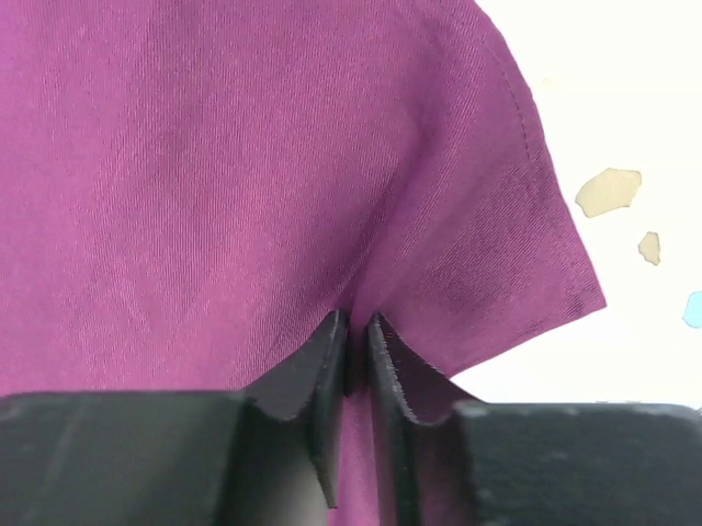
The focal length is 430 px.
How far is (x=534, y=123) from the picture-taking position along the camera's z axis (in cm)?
12.7

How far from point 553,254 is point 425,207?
1.86 inches

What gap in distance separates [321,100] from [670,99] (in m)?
0.105

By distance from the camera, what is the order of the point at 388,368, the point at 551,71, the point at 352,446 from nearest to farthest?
the point at 388,368
the point at 551,71
the point at 352,446

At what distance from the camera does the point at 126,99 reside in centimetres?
12.5

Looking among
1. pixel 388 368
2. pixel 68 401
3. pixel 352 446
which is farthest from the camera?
pixel 352 446

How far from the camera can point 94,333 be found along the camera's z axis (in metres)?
0.149

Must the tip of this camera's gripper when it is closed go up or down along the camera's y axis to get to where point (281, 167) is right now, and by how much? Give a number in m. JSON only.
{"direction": "up", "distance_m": 0.049}

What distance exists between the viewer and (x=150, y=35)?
0.393 feet

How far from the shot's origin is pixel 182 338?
150 millimetres

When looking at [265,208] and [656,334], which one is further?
[656,334]

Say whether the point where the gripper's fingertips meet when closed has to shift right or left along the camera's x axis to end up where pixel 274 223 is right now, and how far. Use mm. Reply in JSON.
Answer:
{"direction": "left", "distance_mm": 25}

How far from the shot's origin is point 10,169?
132 millimetres

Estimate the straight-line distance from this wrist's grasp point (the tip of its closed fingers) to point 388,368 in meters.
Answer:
0.058

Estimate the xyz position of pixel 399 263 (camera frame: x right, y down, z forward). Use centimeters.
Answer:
(1.2, -0.2, 13.5)

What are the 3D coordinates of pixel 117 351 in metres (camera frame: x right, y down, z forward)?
(-0.086, 0.029, 0.152)

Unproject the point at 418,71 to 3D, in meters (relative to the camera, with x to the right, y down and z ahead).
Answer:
(0.017, -0.057, 0.122)

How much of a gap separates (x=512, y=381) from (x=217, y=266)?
11.5cm

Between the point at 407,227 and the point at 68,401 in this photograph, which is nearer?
the point at 68,401

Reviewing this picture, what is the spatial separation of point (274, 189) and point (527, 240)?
81 millimetres

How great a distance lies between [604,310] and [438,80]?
100 mm

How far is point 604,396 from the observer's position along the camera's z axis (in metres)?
0.166

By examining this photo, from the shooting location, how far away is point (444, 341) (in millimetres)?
147

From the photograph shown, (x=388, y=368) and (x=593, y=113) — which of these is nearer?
(x=388, y=368)

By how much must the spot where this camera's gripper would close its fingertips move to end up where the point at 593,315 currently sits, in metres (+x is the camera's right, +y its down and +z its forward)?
(0.086, -0.002, 0.006)

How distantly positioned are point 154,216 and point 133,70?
0.042 metres

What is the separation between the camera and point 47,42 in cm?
12.1
